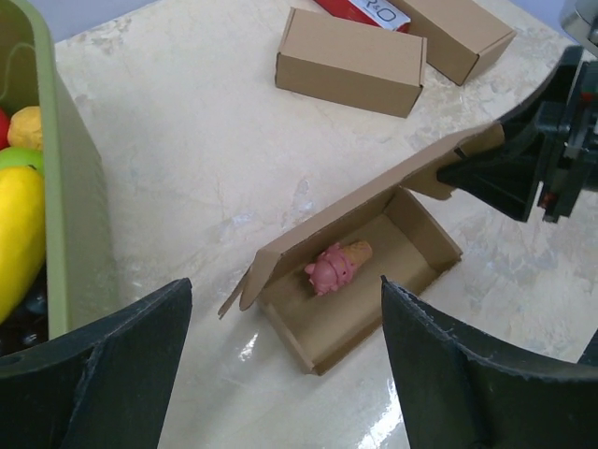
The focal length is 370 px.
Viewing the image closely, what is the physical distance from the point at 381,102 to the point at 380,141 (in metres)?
0.052

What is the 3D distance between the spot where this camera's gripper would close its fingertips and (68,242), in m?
0.136

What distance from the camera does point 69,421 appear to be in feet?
0.231

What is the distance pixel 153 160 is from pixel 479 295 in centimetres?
38.7

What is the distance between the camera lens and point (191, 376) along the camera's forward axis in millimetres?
322

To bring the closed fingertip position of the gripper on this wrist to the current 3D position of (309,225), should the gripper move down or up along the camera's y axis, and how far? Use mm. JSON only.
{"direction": "up", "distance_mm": 25}

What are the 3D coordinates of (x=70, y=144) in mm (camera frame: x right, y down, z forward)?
(-168, -59, 259)

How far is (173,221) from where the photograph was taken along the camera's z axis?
1.254 feet

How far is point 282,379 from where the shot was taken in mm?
329

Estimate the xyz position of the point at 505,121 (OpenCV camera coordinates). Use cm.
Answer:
(15.1, -8.0, 27.0)

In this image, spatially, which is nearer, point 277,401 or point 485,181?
point 485,181

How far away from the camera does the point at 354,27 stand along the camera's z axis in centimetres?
46.7

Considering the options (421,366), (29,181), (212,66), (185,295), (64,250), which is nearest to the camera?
(421,366)

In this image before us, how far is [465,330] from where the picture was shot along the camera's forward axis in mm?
92

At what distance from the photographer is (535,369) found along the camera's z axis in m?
0.063

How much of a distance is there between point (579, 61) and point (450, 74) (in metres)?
0.314

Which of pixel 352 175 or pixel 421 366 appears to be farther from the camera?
pixel 352 175

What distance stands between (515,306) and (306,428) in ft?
0.819

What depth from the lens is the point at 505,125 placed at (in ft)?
0.891

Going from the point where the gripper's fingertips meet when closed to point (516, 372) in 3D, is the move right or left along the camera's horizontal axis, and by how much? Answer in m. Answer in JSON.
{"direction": "right", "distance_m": 0.043}

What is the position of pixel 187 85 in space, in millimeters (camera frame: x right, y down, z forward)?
(-150, -181, 463)

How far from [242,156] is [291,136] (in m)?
0.067

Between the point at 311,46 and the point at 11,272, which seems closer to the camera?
the point at 11,272

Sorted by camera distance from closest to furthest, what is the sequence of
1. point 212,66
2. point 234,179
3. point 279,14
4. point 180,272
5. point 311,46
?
point 180,272
point 234,179
point 311,46
point 212,66
point 279,14

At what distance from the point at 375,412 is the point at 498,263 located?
0.698 feet

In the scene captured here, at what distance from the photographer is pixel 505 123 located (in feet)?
0.889

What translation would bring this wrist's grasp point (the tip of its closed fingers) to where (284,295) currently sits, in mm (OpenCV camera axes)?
(-12, 42, 213)
